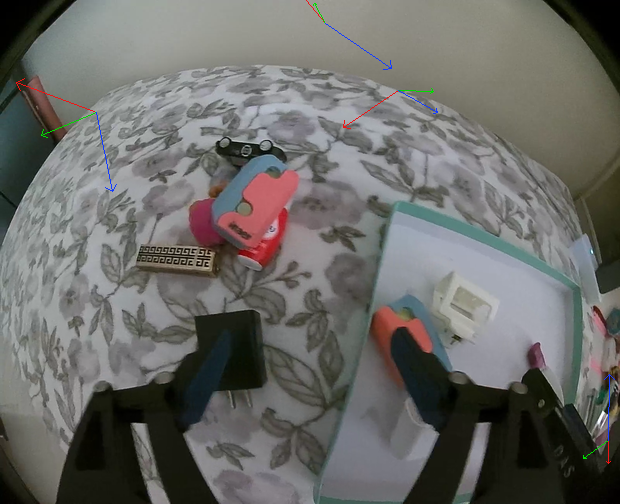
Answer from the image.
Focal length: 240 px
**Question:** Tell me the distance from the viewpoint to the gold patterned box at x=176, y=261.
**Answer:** Depth: 17.0 cm.

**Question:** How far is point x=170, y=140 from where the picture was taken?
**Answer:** Close to 24.5 cm.

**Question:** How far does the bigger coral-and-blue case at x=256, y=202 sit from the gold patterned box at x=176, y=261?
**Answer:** I'd say 8.1 cm.

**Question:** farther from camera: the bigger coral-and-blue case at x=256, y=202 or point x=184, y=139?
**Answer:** Point x=184, y=139 is the farther one.

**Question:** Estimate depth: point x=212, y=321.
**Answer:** Maybe 14.0 cm.

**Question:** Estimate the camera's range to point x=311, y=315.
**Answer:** The depth is 17.2 cm.

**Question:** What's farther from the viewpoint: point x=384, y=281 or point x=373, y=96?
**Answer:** Point x=373, y=96 sits farther back.

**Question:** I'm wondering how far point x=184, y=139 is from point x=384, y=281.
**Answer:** Just about 28.7 cm.

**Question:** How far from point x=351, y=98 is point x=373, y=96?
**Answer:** Around 3.9 cm, point to point.

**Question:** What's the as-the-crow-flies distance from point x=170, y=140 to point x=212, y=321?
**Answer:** About 25.9 cm.

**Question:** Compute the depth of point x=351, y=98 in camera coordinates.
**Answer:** It's 27.4 cm away.

